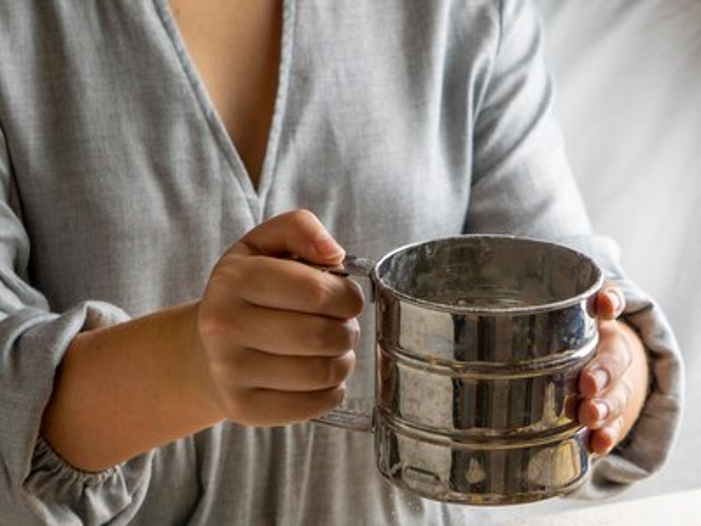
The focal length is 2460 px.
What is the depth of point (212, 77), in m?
1.46
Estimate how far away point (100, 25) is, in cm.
141.3
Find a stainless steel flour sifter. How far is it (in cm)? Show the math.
Pixel: (478, 366)
Edge pixels: (474, 502), (485, 236)
Apparent size = sqrt((485 - 474)^2 + (502 - 236)^2) = 266 px
Physical size: about 11.6 cm
Distance from the camera = focal length * physical size / apparent size = 2460 * 11.6 / 266 = 107.3 cm
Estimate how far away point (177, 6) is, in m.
1.45
